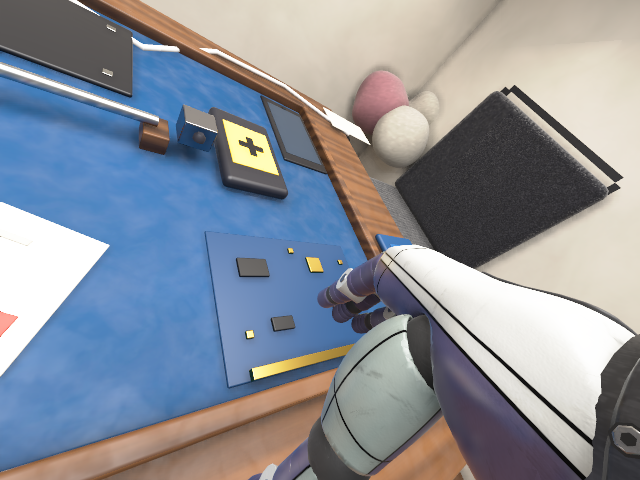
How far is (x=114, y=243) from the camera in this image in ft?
1.168

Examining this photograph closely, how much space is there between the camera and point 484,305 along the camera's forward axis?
64 millimetres

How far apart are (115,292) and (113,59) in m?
0.503

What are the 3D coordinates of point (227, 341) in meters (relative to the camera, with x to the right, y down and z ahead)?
(-0.124, 0.136, 0.366)

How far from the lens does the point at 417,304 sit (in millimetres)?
85

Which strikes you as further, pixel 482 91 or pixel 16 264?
pixel 482 91

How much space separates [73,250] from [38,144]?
6.91 inches

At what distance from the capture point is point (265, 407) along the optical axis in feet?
1.071

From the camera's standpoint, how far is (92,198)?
1.222 feet

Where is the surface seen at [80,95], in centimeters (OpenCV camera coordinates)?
(-34.5, -20.8, 39.4)

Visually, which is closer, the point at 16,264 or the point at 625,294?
the point at 16,264

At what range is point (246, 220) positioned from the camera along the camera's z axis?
52.4cm

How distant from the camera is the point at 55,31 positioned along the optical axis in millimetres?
493

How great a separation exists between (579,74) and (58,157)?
1.904 m

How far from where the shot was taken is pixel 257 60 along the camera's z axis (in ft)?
4.585

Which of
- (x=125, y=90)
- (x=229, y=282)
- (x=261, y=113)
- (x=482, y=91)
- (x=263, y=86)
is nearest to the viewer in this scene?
(x=229, y=282)

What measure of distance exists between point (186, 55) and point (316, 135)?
16.51 inches

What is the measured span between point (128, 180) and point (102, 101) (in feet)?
0.397

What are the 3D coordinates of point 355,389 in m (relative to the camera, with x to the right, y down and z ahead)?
(0.010, 0.043, 0.078)

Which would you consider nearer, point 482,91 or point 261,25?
point 261,25

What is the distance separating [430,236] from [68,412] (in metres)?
1.682

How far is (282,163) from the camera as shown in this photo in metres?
0.726

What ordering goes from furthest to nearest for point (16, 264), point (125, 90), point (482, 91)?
1. point (482, 91)
2. point (125, 90)
3. point (16, 264)
